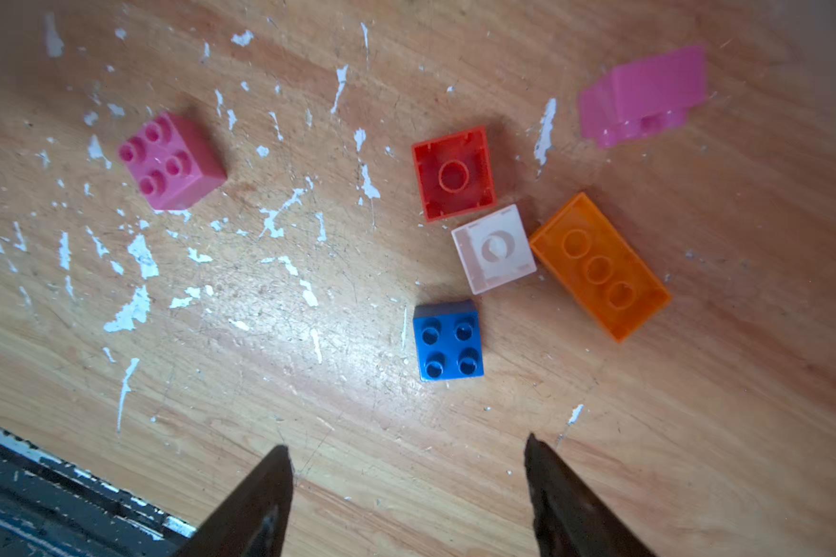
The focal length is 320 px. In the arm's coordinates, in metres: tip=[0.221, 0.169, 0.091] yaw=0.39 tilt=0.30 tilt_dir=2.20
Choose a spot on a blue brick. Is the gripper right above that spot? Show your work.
Blue brick: at (448, 341)
Where the gripper would land: (420, 365)
Error right in the picture ≈ 0.013 m
Error up in the picture ≈ 0.012 m
Picture right, in the arm's axes = (cos(yaw), sin(yaw)) = (cos(0.39), sin(0.39)) = (0.925, 0.380)
Picture up, in the arm's axes = (-sin(yaw), cos(yaw)) = (-0.380, 0.925)
Move = error right × picture right + error up × picture up = 0.013 × (0.925, 0.380) + 0.012 × (-0.380, 0.925) = (0.007, 0.016) m
Goal = tip + move = (0.221, 0.169) + (0.007, 0.016) = (0.228, 0.185) m
Distance to move = √(0.007² + 0.016²) = 0.017 m
Lined up (within 0.02 m)? 0.017 < 0.02, so yes
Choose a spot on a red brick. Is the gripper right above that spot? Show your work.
Red brick: at (453, 172)
Where the gripper would land: (420, 365)
Error right in the picture ≈ 0.014 m
Error up in the picture ≈ 0.086 m
Picture right, in the arm's axes = (cos(yaw), sin(yaw)) = (cos(0.39), sin(0.39)) = (0.925, 0.380)
Picture up, in the arm's axes = (-sin(yaw), cos(yaw)) = (-0.380, 0.925)
Move = error right × picture right + error up × picture up = 0.014 × (0.925, 0.380) + 0.086 × (-0.380, 0.925) = (-0.020, 0.085) m
Goal = tip + move = (0.221, 0.169) + (-0.020, 0.085) = (0.201, 0.254) m
Distance to move = √((-0.020)² + 0.085²) = 0.087 m
Lined up (within 0.02 m)? 0.087 ≥ 0.02, so no
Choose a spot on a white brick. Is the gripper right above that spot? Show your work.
White brick: at (493, 249)
Where the gripper would land: (420, 365)
Error right in the picture ≈ 0.034 m
Error up in the picture ≈ 0.054 m
Picture right, in the arm's axes = (cos(yaw), sin(yaw)) = (cos(0.39), sin(0.39)) = (0.925, 0.380)
Picture up, in the arm's axes = (-sin(yaw), cos(yaw)) = (-0.380, 0.925)
Move = error right × picture right + error up × picture up = 0.034 × (0.925, 0.380) + 0.054 × (-0.380, 0.925) = (0.011, 0.063) m
Goal = tip + move = (0.221, 0.169) + (0.011, 0.063) = (0.232, 0.232) m
Distance to move = √(0.011² + 0.063²) = 0.064 m
Lined up (within 0.02 m)? 0.064 ≥ 0.02, so no
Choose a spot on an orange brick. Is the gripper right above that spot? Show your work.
Orange brick: at (599, 265)
Where the gripper would land: (420, 365)
Error right in the picture ≈ 0.085 m
Error up in the picture ≈ 0.047 m
Picture right, in the arm's axes = (cos(yaw), sin(yaw)) = (cos(0.39), sin(0.39)) = (0.925, 0.380)
Picture up, in the arm's axes = (-sin(yaw), cos(yaw)) = (-0.380, 0.925)
Move = error right × picture right + error up × picture up = 0.085 × (0.925, 0.380) + 0.047 × (-0.380, 0.925) = (0.061, 0.076) m
Goal = tip + move = (0.221, 0.169) + (0.061, 0.076) = (0.282, 0.245) m
Distance to move = √(0.061² + 0.076²) = 0.097 m
Lined up (within 0.02 m)? 0.097 ≥ 0.02, so no
